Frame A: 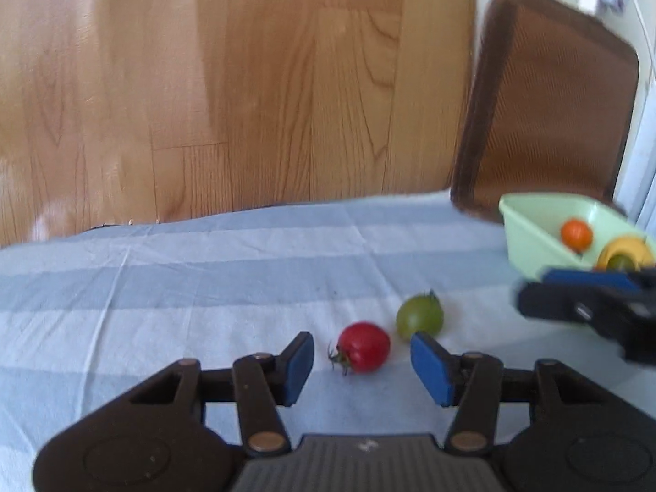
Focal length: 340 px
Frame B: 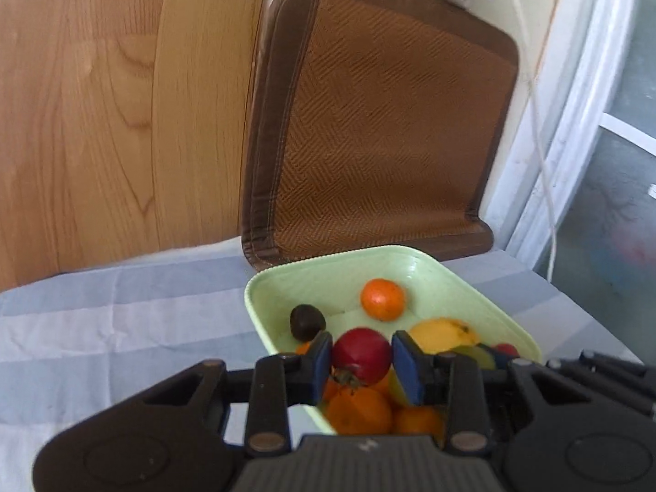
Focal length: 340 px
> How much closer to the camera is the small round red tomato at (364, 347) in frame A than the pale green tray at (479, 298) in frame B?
98mm
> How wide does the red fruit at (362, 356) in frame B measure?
about 25mm
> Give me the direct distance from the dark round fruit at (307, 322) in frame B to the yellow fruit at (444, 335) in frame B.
about 99mm
